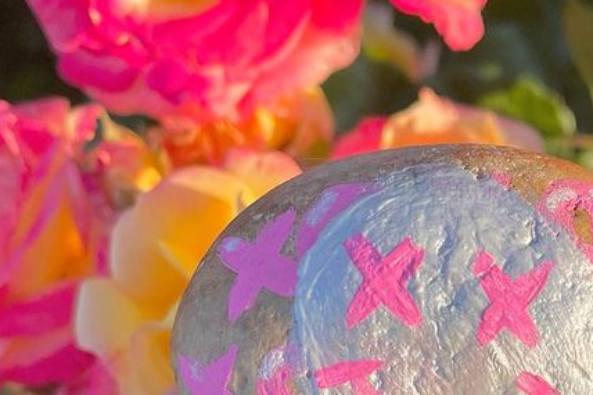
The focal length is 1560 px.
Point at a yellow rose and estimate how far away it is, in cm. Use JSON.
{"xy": [164, 268], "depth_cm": 35.4}
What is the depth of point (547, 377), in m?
0.327
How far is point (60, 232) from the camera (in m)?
0.362
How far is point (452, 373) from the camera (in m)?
0.327
